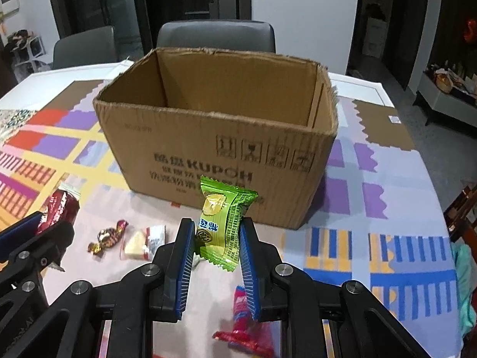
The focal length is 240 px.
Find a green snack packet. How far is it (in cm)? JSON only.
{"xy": [226, 204], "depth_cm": 10.8}
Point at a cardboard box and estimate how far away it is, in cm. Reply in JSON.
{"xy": [275, 132], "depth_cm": 17.1}
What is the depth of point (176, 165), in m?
0.24
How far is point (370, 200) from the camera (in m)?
0.28
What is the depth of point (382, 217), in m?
0.26
